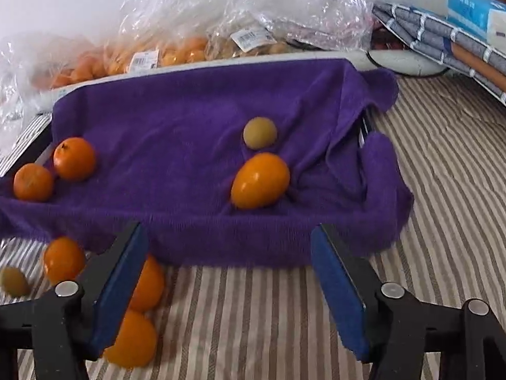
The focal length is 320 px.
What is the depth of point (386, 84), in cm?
27.8
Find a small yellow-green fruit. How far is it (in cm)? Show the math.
Position in the image: (259, 132)
Opposite edges: (243, 139), (276, 126)
Apparent size = √((276 − 243)² + (139 − 126)²) = 35 px
Real size ≈ 2.8 cm
Distance = focal length × real size / apparent size = 320 × 2.8 / 35 = 25.6 cm
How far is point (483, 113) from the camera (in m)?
0.246
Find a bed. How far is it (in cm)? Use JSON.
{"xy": [452, 259], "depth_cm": 14.9}
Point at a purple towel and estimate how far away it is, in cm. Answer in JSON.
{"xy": [181, 131], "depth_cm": 30.4}
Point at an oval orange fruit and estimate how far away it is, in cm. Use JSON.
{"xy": [260, 181], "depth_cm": 19.7}
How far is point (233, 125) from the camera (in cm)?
28.7
